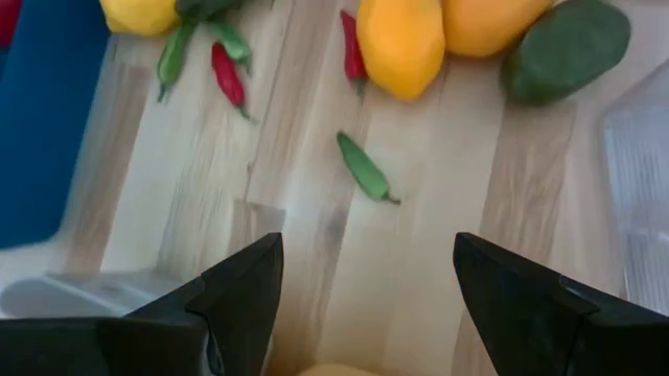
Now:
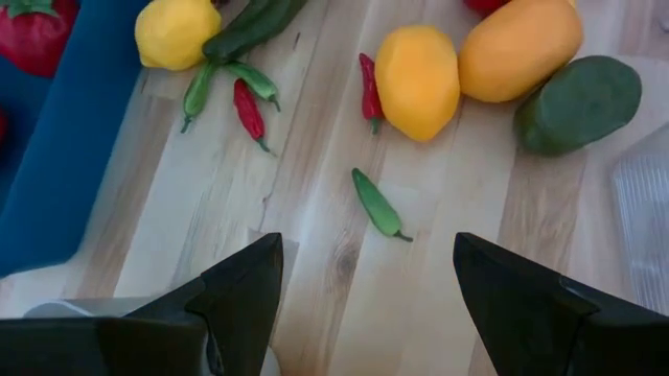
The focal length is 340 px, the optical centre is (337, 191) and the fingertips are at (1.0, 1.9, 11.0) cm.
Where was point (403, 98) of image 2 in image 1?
[386, 54]
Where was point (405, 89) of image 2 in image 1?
[387, 43]
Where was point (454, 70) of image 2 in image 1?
[438, 20]
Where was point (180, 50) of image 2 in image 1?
[149, 13]
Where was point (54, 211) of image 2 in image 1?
[29, 188]
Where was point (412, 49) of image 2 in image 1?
[394, 1]
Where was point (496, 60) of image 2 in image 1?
[481, 8]
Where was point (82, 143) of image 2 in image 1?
[51, 116]
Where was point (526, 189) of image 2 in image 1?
[514, 145]
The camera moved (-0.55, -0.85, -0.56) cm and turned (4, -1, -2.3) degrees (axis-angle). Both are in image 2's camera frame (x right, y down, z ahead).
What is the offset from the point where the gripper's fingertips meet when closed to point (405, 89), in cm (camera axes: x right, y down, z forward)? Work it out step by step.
Match in image 1: (387, 43)
Lens distortion: small
Without the rotation = (387, 43) rotated by (-4, 1, 2.3) degrees = (397, 72)
Parallax in y = 72 - 89 = -17 px
Pixels from centre = 72 - 191 = -119 px
Depth = (focal length · move down - pixels from centre · move ahead) / parallax = (340 · (-0.85) - (-119) · (-0.56)) / (-17) = (-289 - 66.64) / (-17) = -355.64 / (-17) = 20.9 cm
Right of the camera = (x - centre x) · depth / focal length = (405 - 337) · 20.9 / 340 = 4.2 cm
Down from the camera = (y - centre y) · depth / focal length = (89 - 191) · 20.9 / 340 = -6.3 cm
From the fingertips = (right, down, depth) - fingertips = (4.2, -6.3, 20.9) - (1.0, 1.9, 11.0) = (3.2, -8.2, 9.9) cm
Would closing now pinch that exact spot? no
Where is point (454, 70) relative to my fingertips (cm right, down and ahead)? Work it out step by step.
Match in image 1: (438, 20)
Lens distortion: small
Without the rotation = (438, 20) rotated by (-4, 1, 2.3) degrees = (447, 52)
Parallax in y = 52 - 70 = -18 px
Pixels from centre = 52 - 191 = -139 px
Depth = (focal length · move down - pixels from centre · move ahead) / parallax = (340 · (-0.85) - (-139) · (-0.56)) / (-18) = (-289 - 77.84) / (-18) = -366.84 / (-18) = 20.4 cm
Right of the camera = (x - centre x) · depth / focal length = (454 - 337) · 20.4 / 340 = 7.0 cm
Down from the camera = (y - centre y) · depth / focal length = (70 - 191) · 20.4 / 340 = -7.3 cm
From the fingertips = (right, down, depth) - fingertips = (7.0, -7.3, 20.4) - (1.0, 1.9, 11.0) = (6.0, -9.2, 9.4) cm
Would closing now pinch that exact spot? no
